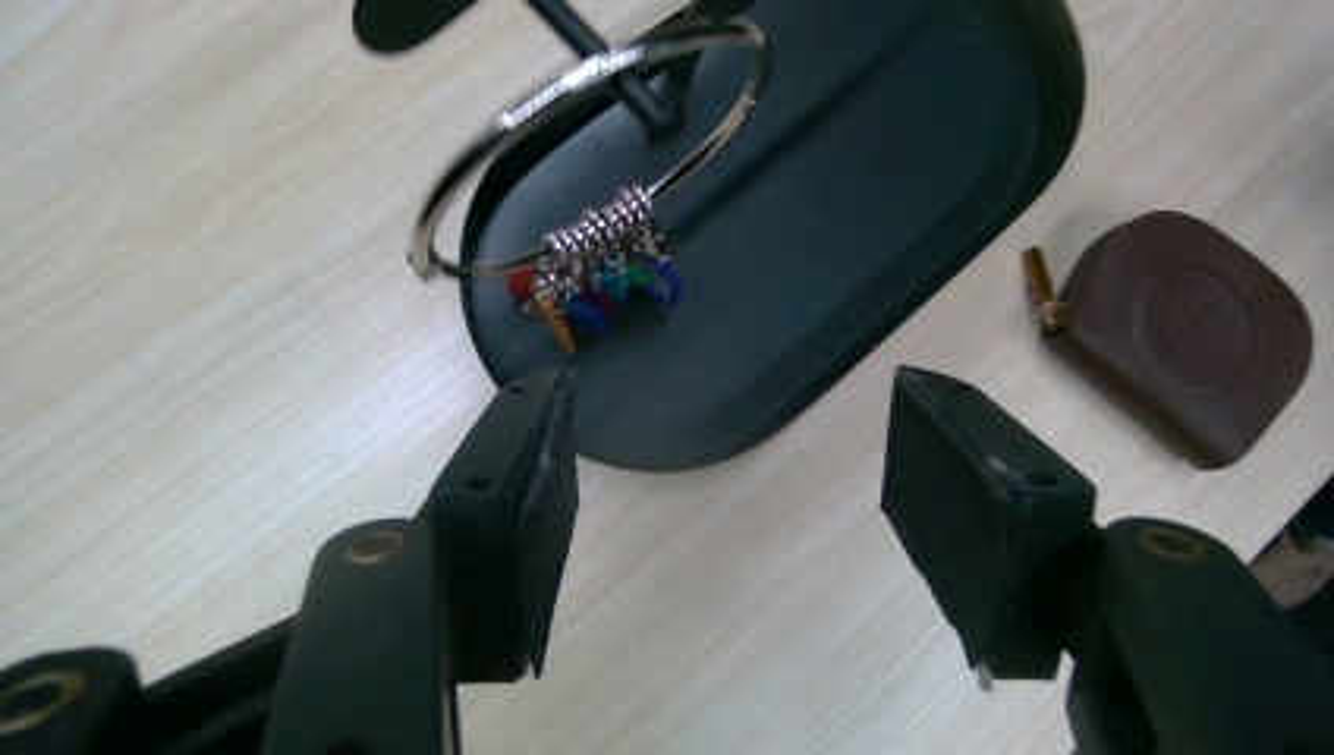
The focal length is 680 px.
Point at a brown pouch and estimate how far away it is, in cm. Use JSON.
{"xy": [1175, 322], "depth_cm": 29.4}
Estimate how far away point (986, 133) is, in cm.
31.5
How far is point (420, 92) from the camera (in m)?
0.281
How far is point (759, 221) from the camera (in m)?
0.296
